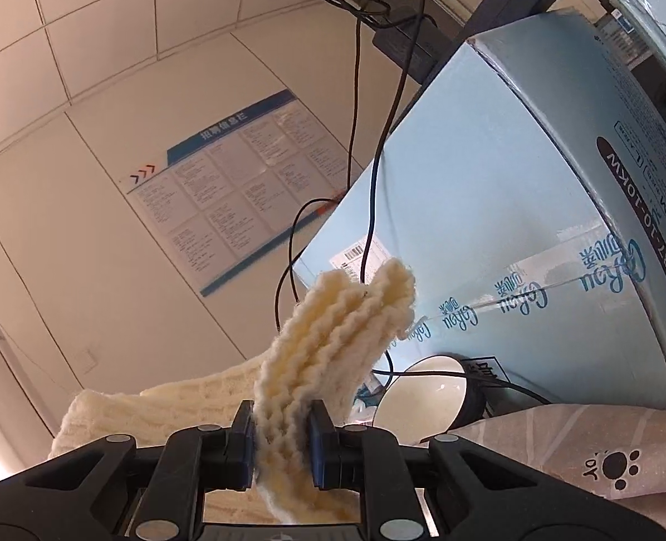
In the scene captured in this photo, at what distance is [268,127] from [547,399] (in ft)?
7.29

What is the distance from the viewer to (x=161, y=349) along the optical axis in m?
1.73

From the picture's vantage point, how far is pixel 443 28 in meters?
3.21

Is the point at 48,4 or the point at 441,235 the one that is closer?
the point at 441,235

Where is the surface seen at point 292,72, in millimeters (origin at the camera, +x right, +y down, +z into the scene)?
(-225, -1273, 2435)

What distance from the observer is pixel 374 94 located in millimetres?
2587

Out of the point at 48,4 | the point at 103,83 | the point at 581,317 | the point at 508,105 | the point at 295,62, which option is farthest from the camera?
the point at 295,62

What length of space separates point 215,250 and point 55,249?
808mm

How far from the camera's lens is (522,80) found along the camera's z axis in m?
0.18

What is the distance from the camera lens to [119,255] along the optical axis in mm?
1791

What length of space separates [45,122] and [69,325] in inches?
47.28

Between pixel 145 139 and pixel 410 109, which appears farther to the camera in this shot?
pixel 145 139

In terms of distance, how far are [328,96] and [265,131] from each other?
1.735 ft

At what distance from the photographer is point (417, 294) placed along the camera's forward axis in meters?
0.38

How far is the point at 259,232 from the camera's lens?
2.04m

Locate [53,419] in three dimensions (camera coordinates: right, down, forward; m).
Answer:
(-0.984, 0.520, 1.159)

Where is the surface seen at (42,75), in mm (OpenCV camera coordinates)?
(-1402, -1038, 1539)

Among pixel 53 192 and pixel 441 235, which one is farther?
pixel 53 192

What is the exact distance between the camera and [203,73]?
87.90 inches

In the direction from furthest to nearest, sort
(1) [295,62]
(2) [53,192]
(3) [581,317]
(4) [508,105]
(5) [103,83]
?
1. (1) [295,62]
2. (5) [103,83]
3. (2) [53,192]
4. (3) [581,317]
5. (4) [508,105]

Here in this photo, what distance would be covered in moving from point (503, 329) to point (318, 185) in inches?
78.96

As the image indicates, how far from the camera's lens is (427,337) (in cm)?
40.9

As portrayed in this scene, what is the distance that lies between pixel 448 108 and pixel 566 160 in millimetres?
73
